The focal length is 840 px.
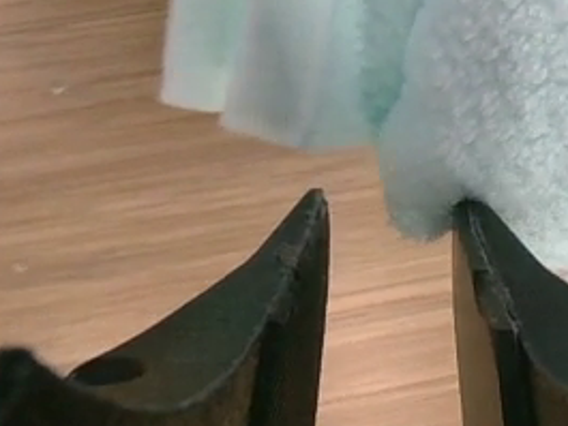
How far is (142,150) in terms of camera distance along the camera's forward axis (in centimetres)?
17.4

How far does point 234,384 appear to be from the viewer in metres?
0.073

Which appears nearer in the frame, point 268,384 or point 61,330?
point 268,384

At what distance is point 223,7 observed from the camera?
154mm

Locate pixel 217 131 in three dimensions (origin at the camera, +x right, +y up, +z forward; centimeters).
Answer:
(-1.3, 1.7, 17.3)

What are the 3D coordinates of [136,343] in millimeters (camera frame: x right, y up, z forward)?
(-15, -13, 90)

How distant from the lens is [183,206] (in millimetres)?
182

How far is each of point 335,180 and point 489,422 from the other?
0.095 meters

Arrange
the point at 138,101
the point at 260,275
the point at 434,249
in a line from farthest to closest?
the point at 434,249, the point at 138,101, the point at 260,275

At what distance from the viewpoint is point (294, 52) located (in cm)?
15.1

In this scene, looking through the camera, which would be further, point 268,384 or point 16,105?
point 16,105

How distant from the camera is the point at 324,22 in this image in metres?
0.146

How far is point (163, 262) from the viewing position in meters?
0.190

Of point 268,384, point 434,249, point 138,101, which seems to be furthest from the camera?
point 434,249

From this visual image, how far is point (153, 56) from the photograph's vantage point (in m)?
0.163

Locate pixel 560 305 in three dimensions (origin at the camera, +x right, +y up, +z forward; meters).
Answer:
(0.031, -0.011, 0.094)

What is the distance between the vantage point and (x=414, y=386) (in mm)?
218

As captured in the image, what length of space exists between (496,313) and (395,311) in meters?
0.111

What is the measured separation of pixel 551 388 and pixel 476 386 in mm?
39

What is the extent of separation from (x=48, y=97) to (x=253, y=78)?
0.040 meters

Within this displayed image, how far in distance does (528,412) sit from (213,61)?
0.351 feet

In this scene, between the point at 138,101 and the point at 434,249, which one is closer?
the point at 138,101

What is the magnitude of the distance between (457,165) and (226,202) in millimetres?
55
